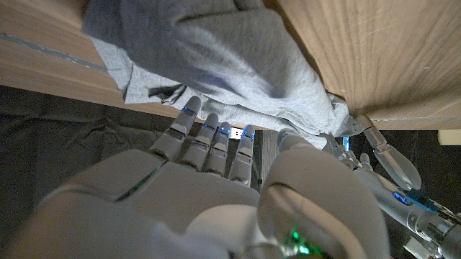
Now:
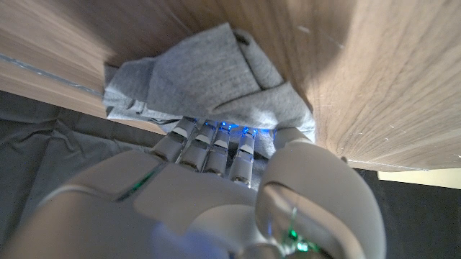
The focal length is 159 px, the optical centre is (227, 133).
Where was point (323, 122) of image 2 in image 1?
[374, 61]
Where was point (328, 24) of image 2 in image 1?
out of view
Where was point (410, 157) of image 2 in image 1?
out of view
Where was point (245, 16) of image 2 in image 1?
out of view
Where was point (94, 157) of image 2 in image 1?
[139, 147]
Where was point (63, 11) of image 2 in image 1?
out of view
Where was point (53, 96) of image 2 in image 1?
[101, 93]
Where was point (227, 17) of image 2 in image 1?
out of view
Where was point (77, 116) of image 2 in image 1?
[121, 112]
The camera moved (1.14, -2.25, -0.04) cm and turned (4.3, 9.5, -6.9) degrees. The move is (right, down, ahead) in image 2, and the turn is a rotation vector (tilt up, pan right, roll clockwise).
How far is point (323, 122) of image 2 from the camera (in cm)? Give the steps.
In image 1: (374, 61)
Lens distortion: small, but non-square pixels can throw off triangulation
Depth by eye ≈ 16.2 cm
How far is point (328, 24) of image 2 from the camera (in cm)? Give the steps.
In image 1: out of view, so can't triangulate
Depth by eye ≈ 6.0 cm
